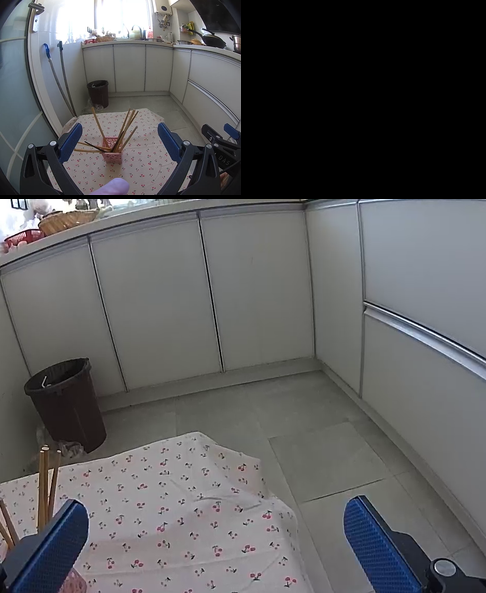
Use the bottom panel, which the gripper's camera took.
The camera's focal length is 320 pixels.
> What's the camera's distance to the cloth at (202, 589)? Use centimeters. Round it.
about 34 centimeters
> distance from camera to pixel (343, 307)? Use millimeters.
about 1017 millimeters
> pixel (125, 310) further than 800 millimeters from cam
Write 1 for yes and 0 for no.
1
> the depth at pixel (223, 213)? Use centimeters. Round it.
about 103 centimeters
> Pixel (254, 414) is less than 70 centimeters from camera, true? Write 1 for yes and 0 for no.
0
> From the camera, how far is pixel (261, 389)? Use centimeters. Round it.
about 135 centimeters
